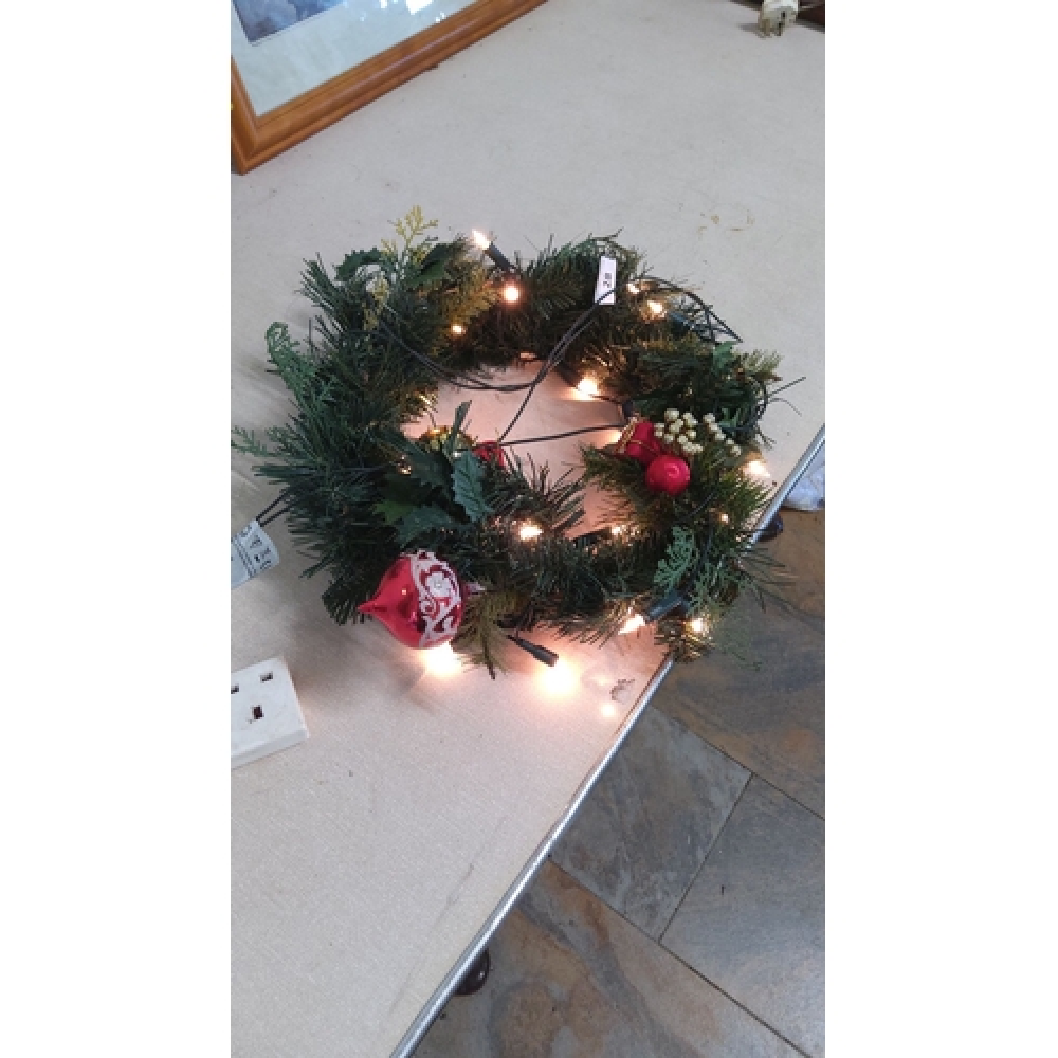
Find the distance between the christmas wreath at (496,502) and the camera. Estimated at 791 mm.
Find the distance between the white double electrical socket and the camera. Estimated at 775 mm.
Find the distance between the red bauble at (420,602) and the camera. Estimated at 732 mm.
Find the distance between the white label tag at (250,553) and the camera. Estimated at 825 mm.
